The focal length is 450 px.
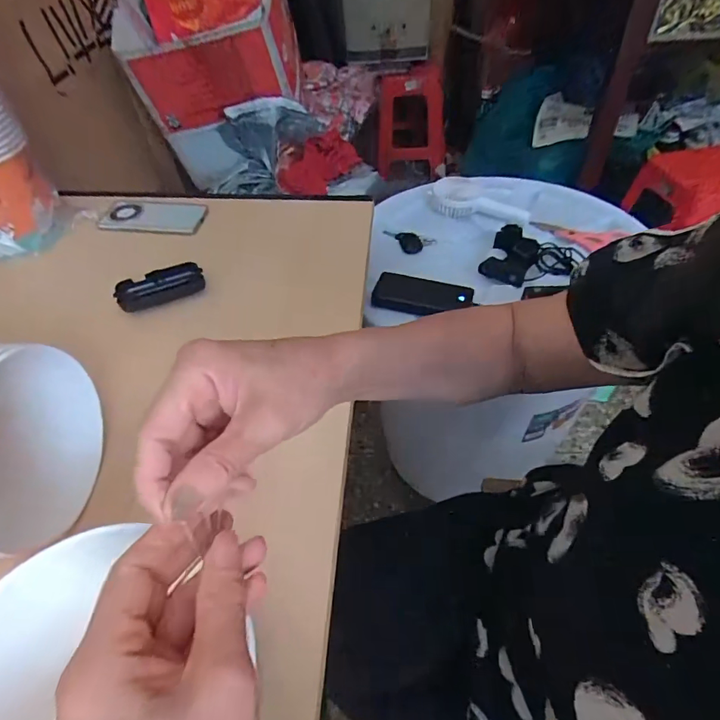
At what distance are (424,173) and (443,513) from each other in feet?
7.60

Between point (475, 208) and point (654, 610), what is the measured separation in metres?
0.81

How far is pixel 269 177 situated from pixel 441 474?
930mm

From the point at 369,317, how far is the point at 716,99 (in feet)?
6.68

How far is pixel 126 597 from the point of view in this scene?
192 mm

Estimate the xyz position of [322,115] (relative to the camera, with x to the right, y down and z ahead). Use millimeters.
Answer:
(-127, -817, 1492)

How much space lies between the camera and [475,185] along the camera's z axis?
951 mm

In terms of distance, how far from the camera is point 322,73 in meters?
1.59

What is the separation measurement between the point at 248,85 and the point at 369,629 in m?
1.20

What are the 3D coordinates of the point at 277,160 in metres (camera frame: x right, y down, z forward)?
(-0.230, -0.557, 1.242)

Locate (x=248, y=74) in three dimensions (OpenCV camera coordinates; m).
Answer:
(-0.270, -0.695, 1.084)

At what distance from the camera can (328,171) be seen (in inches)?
49.65

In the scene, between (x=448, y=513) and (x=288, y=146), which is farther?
(x=288, y=146)

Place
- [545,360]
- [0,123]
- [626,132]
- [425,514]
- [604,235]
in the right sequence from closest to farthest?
[545,360], [425,514], [0,123], [604,235], [626,132]

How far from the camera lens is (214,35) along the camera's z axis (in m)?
0.97

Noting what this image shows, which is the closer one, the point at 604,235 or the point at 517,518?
the point at 517,518

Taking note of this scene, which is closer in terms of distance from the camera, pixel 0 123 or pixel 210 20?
pixel 0 123

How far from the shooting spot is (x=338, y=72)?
5.314ft

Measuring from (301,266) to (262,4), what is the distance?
2.232ft

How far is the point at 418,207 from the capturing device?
0.94 meters

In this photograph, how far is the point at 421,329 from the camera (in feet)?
1.15

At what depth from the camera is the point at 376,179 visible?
1.39 metres

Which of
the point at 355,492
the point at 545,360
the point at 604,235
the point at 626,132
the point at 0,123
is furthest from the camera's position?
the point at 626,132
